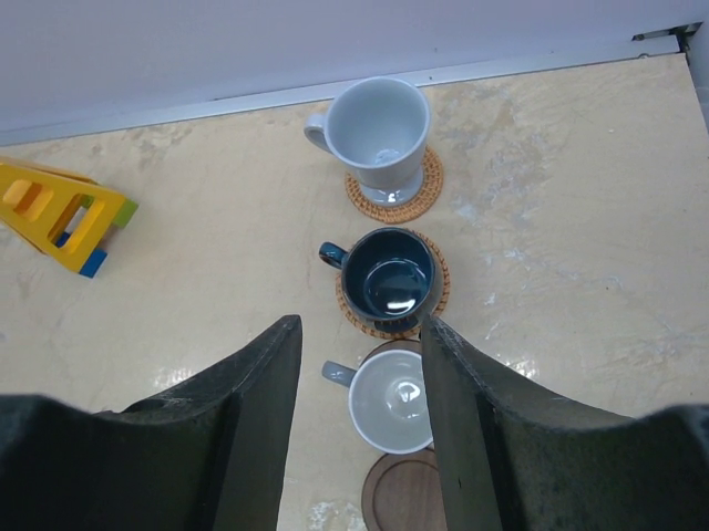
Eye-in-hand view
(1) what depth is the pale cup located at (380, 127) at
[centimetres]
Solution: 39.4 cm
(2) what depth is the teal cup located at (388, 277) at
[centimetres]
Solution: 40.7 cm
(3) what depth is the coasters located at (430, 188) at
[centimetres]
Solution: 43.2 cm
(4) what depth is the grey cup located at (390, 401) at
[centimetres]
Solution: 32.1 cm
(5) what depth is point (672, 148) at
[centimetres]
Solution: 40.9 cm
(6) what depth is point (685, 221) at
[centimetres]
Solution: 38.8 cm
